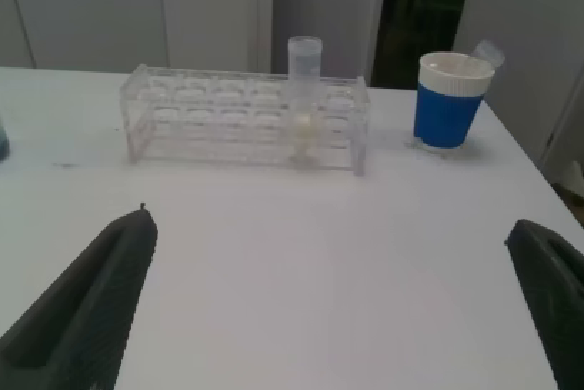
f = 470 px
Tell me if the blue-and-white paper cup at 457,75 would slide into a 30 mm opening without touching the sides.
No.
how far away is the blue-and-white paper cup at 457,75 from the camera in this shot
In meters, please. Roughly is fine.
0.50 m.
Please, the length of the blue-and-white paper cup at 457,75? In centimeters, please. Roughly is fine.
10 cm.
